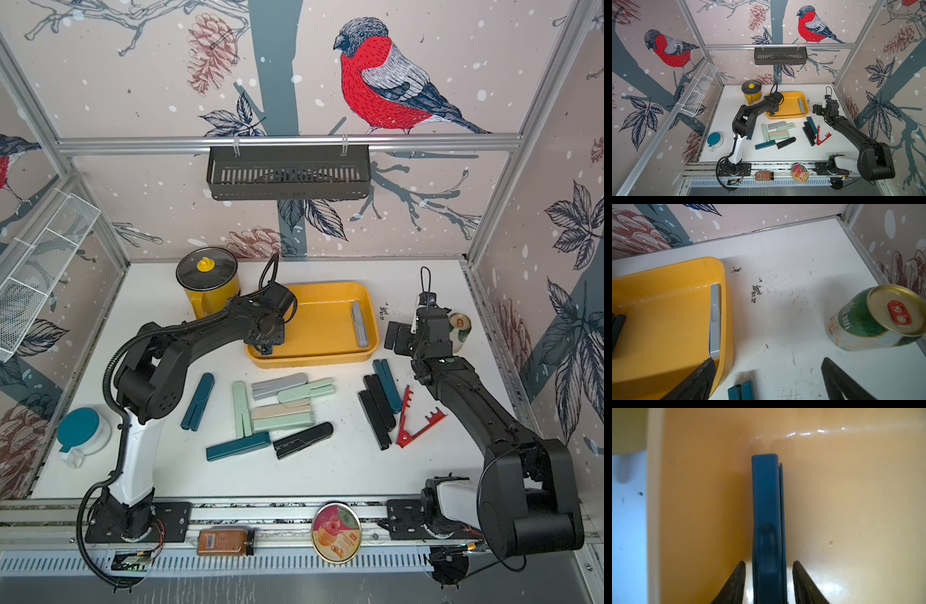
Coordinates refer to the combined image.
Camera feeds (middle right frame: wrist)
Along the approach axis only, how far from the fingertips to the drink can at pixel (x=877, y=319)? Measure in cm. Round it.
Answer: 3 centimetres.
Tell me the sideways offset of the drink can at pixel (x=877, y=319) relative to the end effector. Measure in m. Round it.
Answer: Right: 0.11 metres.
